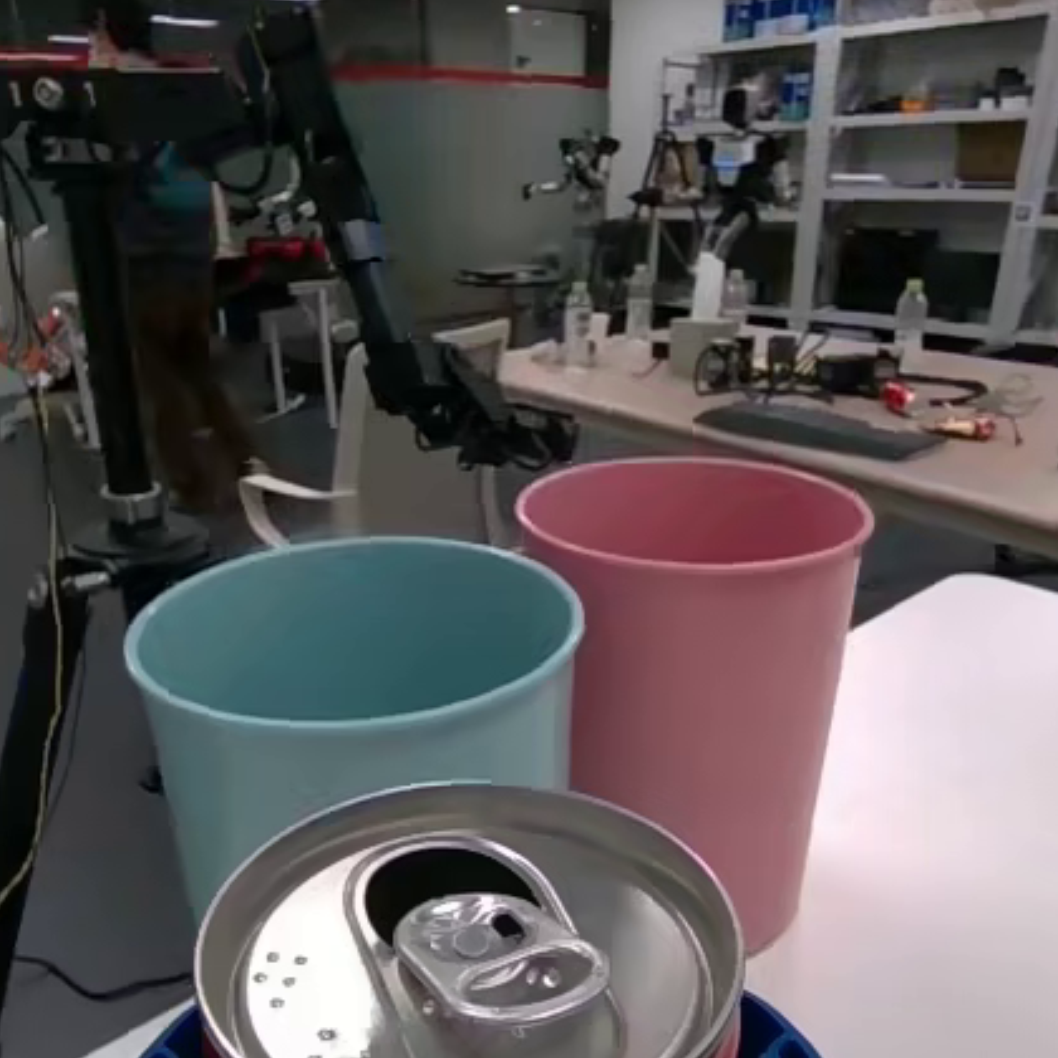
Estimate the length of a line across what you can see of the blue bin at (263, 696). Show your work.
Physical size ≈ 15.4 cm
Edge pixels: (160, 759), (579, 608)
Size in pixels = √((579 - 160)² + (759 - 608)²) = 445 px
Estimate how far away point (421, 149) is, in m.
6.92
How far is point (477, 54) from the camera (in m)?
6.93
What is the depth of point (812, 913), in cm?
53.9
